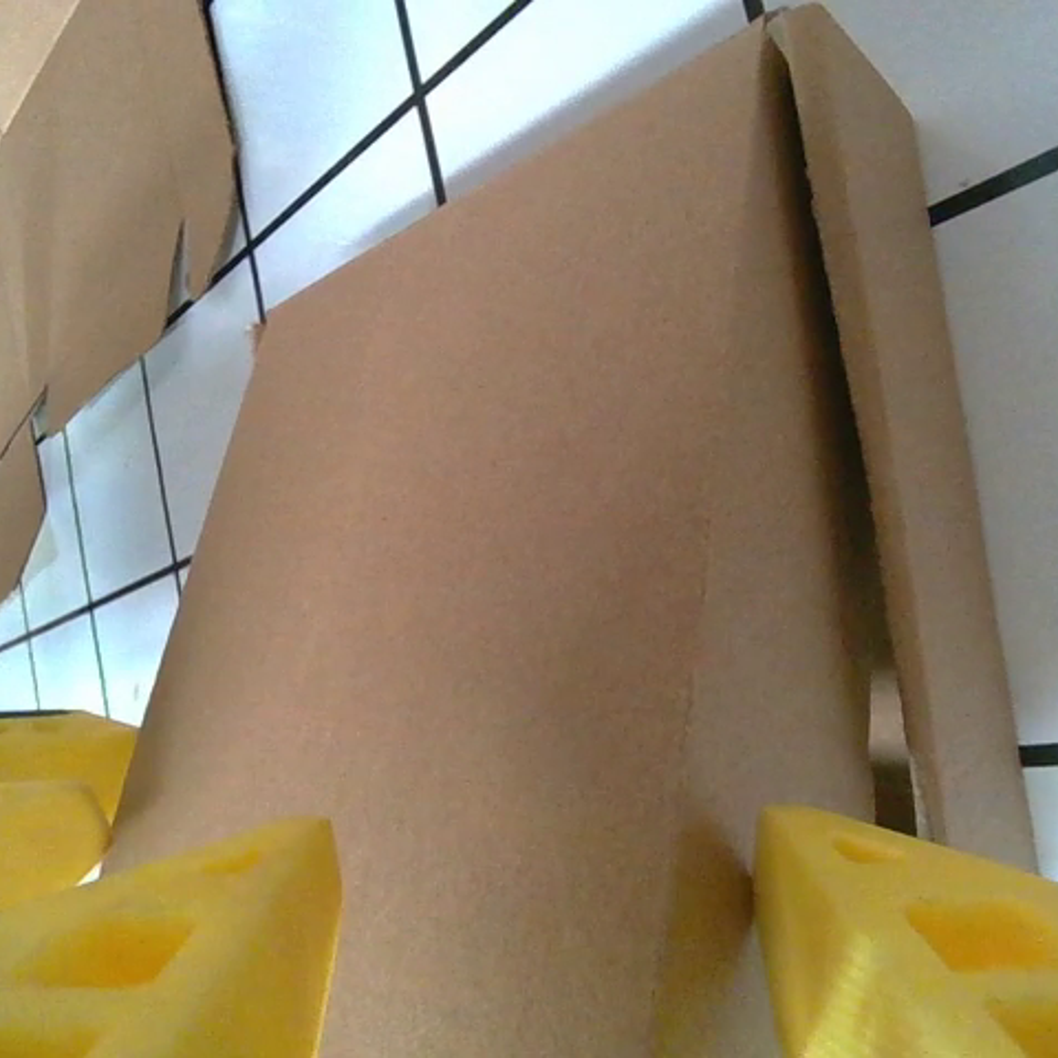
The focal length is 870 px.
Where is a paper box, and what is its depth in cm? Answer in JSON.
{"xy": [530, 611], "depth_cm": 12.4}
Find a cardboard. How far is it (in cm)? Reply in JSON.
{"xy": [45, 197], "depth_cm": 44.2}
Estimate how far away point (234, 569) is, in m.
0.19
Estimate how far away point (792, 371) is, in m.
0.12
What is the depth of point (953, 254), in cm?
15.9
